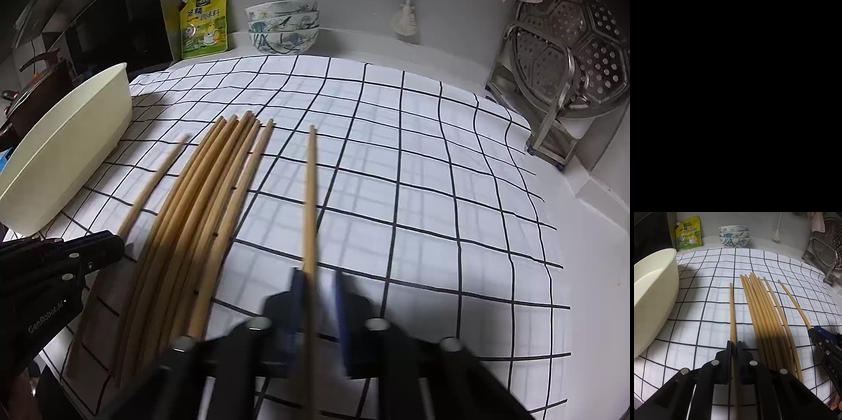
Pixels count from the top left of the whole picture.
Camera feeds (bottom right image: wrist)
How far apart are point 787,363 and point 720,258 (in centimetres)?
30.3

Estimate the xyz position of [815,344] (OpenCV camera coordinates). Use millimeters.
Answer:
(146, 51, 135)

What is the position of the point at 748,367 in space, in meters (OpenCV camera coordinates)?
(0.009, 0.044, 0.075)

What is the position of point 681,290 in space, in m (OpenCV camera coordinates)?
(-0.119, -0.056, 0.180)

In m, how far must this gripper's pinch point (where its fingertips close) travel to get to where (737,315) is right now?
0.047

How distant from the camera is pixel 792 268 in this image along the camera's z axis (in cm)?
27.2

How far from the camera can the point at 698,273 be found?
0.215 metres

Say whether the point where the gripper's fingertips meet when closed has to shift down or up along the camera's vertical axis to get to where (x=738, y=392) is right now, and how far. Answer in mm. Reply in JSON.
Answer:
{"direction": "down", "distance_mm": 54}

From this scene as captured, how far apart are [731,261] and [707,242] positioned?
0.864 feet

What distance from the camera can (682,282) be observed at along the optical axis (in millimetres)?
194

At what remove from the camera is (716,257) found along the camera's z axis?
0.258 meters

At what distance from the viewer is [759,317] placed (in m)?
0.153

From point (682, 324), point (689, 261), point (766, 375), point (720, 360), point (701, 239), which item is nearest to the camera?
point (766, 375)

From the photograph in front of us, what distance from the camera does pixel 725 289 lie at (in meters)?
0.186

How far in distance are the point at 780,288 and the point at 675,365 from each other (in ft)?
0.822

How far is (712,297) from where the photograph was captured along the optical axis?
0.172 metres

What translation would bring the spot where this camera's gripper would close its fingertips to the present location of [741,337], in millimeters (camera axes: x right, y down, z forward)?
(10, -9, 6)

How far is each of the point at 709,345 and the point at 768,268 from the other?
254 mm

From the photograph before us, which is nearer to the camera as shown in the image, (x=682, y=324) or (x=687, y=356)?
(x=687, y=356)

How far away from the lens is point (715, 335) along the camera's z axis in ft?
0.436

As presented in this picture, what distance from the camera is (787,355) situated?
0.121 metres

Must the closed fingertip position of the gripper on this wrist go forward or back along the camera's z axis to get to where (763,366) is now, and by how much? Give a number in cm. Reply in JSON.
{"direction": "back", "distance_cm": 5.6}

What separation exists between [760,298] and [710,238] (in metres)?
0.417

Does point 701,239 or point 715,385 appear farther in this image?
point 701,239

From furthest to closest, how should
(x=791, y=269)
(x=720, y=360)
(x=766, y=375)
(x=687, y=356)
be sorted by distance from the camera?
(x=791, y=269) > (x=687, y=356) > (x=720, y=360) > (x=766, y=375)

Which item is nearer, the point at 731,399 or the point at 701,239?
the point at 731,399

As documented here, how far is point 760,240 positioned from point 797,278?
0.280m
